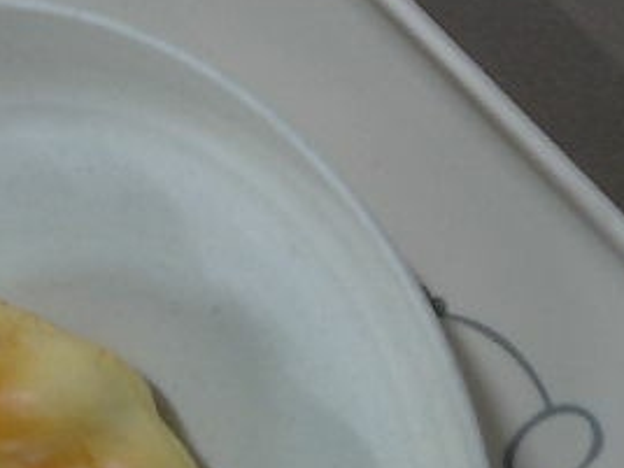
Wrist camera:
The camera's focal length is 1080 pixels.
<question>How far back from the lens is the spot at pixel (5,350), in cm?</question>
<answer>19.2 centimetres</answer>
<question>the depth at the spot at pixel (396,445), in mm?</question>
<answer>183 millimetres</answer>
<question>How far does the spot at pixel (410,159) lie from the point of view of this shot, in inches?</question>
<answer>7.5 inches</answer>
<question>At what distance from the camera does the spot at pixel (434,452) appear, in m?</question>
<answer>0.178 metres</answer>
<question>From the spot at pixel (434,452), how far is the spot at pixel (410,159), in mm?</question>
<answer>50 millimetres</answer>
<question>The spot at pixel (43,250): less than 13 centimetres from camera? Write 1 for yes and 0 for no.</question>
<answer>0</answer>
